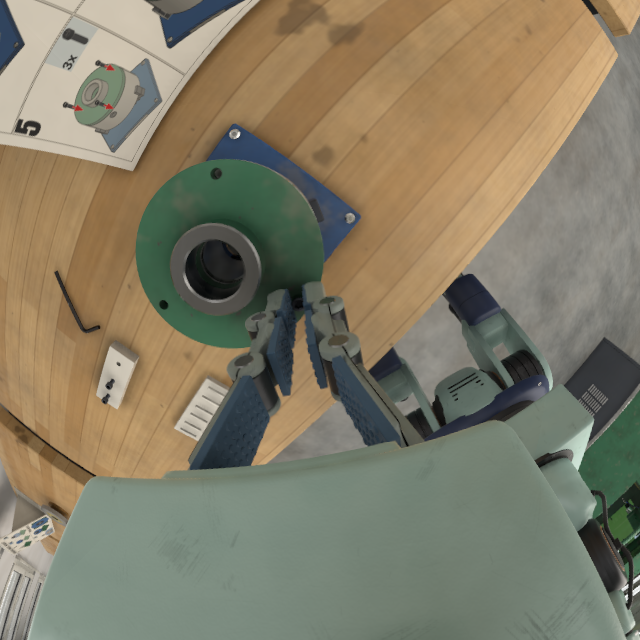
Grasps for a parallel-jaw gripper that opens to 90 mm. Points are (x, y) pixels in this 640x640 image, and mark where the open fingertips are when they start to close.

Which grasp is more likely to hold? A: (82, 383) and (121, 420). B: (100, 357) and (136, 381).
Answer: B

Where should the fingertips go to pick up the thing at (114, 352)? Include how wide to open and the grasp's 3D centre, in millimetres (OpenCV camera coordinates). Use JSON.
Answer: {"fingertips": [[98, 364], [134, 388]], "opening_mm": 62, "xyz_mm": [-282, 79, 332]}

